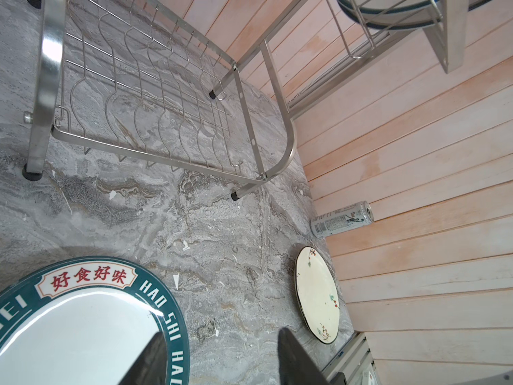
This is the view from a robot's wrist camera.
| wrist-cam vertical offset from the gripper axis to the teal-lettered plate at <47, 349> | down by 10.6 centimetres |
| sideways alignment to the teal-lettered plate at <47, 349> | left by 15.3 centimetres |
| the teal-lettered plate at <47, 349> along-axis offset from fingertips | 7.1 centimetres |
